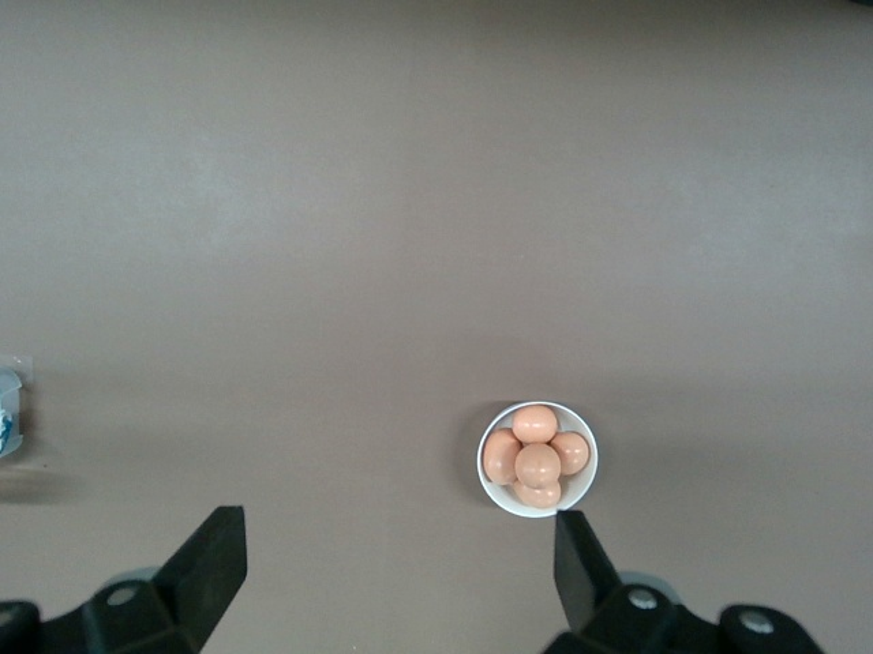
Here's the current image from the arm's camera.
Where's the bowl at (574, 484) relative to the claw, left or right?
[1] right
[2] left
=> [1]
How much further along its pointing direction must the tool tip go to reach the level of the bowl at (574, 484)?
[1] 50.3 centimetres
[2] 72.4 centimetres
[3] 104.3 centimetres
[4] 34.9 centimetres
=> [4]
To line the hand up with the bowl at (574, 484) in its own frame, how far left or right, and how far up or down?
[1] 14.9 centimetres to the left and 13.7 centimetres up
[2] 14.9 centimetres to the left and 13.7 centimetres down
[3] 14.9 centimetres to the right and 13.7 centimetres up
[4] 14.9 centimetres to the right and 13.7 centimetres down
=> [4]
